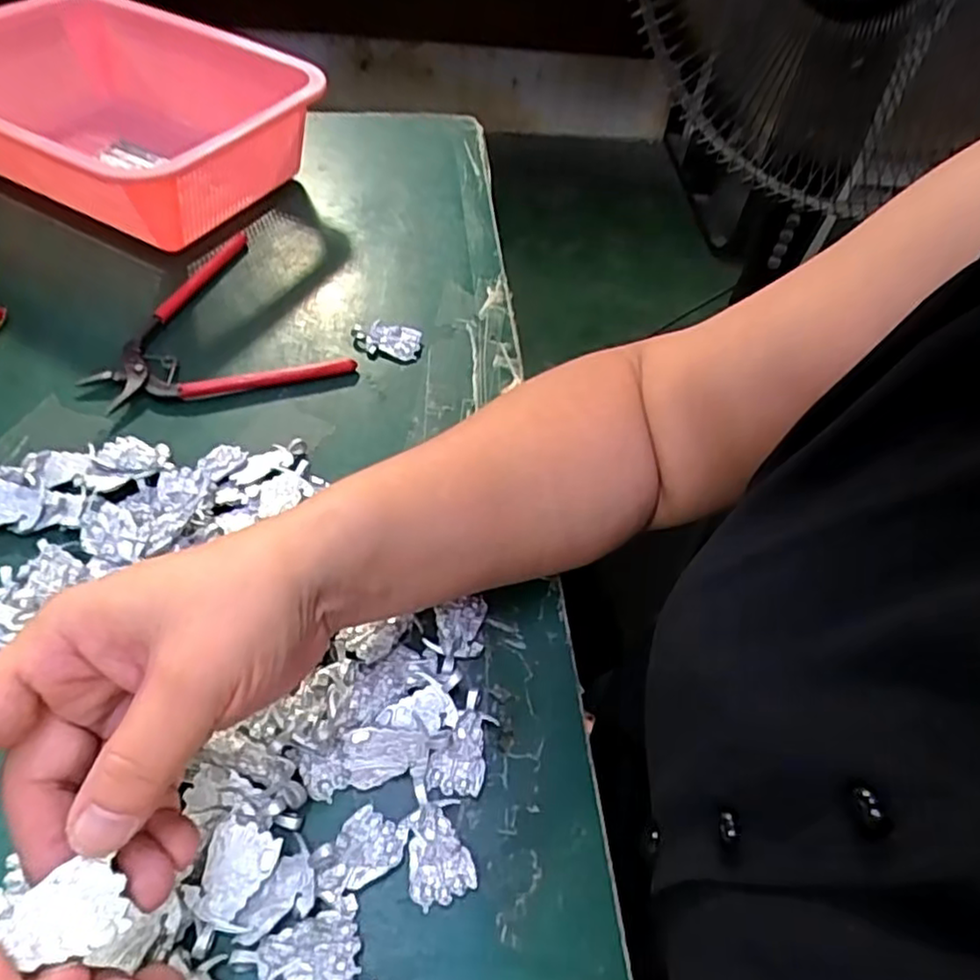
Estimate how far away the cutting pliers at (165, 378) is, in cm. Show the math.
Opposite edges: (78, 385), (246, 240)
True size across the view ≈ 14.0 cm
Apparent size = √((246 − 78)² + (385 − 240)²) = 222 px
Focal length ≈ 690 px
Distance = focal length × true size ÷ apparent size = 690 × 14.0 ÷ 222 = 43.5 cm
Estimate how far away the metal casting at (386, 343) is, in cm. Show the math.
Opposite edges: (350, 335), (422, 348)
True size across the view ≈ 4.6 cm
Apparent size = √((422 − 350)² + (348 − 335)²) = 73 px
Distance = focal length × true size ÷ apparent size = 690 × 4.6 ÷ 73 = 43.5 cm
